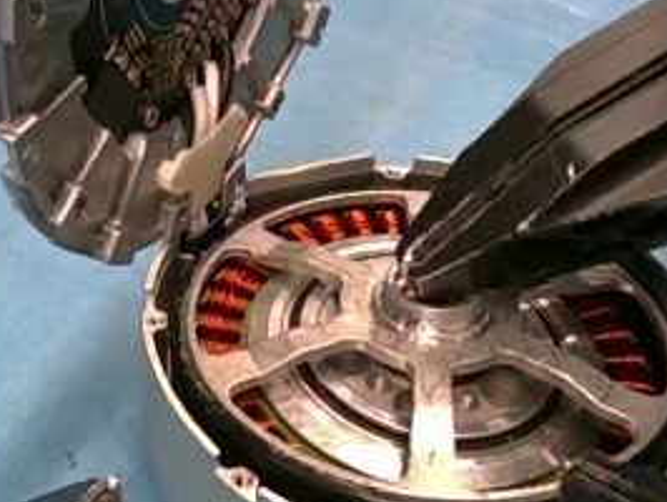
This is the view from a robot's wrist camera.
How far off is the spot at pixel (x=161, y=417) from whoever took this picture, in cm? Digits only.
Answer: 13.6
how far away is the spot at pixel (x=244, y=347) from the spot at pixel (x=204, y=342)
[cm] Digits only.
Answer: 0.6
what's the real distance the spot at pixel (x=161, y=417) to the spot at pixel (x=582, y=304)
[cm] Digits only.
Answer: 7.0
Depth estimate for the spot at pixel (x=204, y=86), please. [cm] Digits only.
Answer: 15.2
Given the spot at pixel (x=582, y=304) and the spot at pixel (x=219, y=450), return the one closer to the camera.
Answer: spot at pixel (x=219, y=450)
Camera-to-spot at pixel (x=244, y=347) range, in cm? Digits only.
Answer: 14.7
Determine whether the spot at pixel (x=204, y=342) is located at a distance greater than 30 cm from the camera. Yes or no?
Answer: No.
